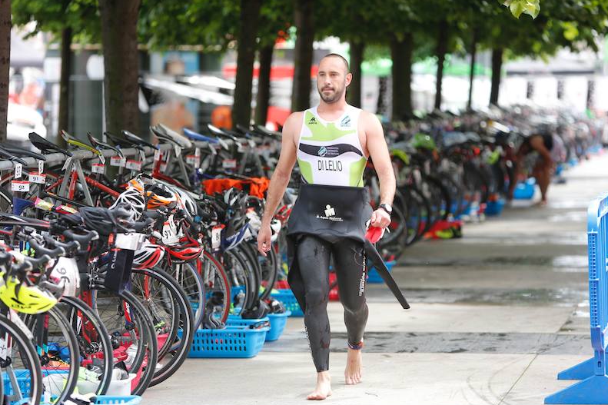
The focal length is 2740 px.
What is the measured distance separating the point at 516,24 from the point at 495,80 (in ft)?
72.6

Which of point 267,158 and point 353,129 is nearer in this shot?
point 353,129

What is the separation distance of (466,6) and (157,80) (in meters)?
25.3

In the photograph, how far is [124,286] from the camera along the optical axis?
13.0 metres

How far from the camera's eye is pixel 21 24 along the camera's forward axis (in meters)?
35.3

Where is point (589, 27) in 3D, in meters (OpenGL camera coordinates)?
(3.73, 2.29, -35.87)

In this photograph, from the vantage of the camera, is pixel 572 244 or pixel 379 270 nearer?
pixel 379 270

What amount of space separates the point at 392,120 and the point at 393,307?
2025cm

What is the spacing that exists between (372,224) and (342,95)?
0.97m

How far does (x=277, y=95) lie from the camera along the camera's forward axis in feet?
232

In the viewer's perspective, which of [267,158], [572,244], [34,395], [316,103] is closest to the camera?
[34,395]

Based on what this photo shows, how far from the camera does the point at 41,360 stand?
12.5m

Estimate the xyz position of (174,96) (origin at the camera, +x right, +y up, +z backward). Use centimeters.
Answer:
(-271, 223, -5766)

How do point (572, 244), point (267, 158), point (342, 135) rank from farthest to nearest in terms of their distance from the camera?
point (572, 244)
point (267, 158)
point (342, 135)

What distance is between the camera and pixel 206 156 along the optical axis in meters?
21.6

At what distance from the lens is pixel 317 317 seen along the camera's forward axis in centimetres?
1443

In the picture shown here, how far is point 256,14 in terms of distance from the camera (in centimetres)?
3128

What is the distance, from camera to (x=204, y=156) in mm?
21923

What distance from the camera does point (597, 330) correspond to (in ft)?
42.5

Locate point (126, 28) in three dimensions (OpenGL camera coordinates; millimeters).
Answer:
(-1522, 1489, -23518)

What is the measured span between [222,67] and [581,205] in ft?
109

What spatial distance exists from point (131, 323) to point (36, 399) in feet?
7.60

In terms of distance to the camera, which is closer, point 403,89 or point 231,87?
point 403,89
